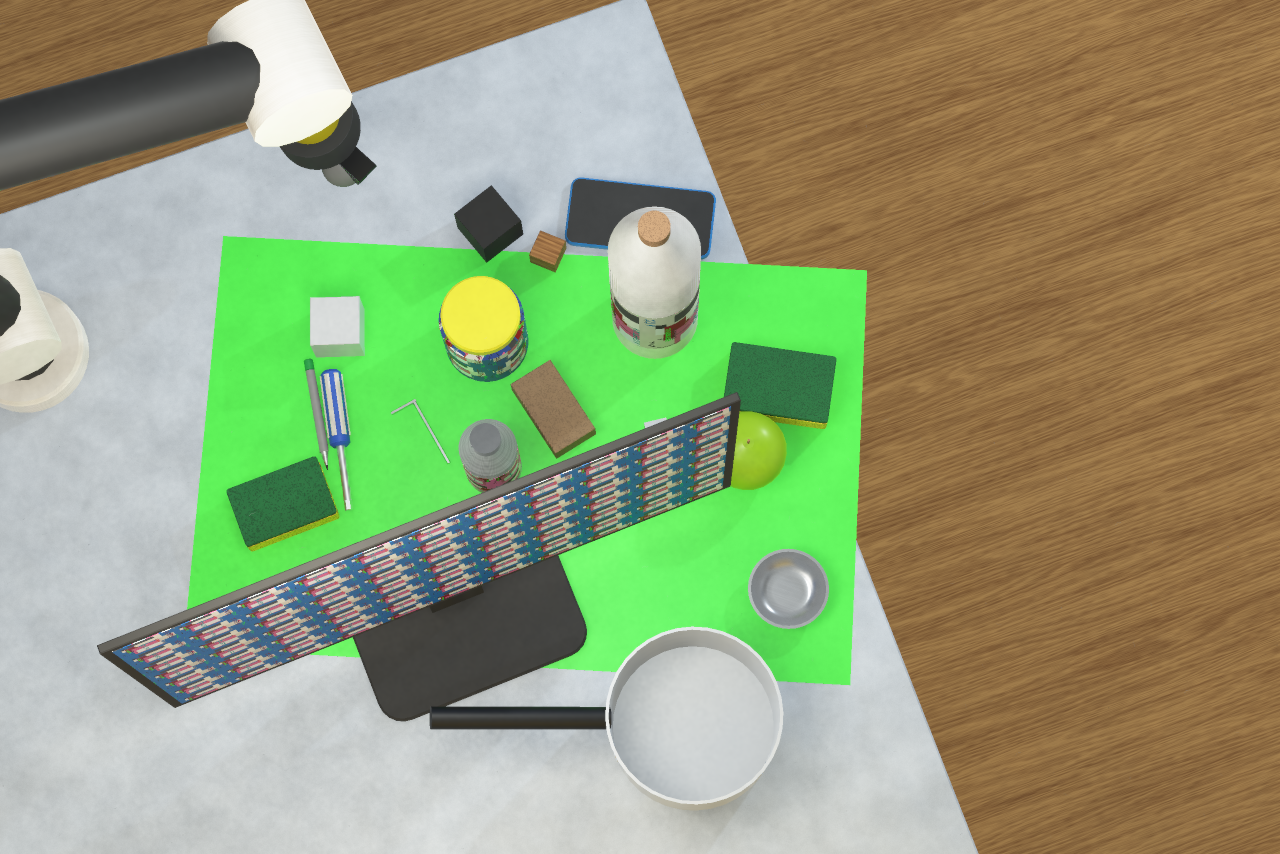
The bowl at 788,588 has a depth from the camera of 270 cm.
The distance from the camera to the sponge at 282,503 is 270 cm.
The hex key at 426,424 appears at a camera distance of 274 cm.
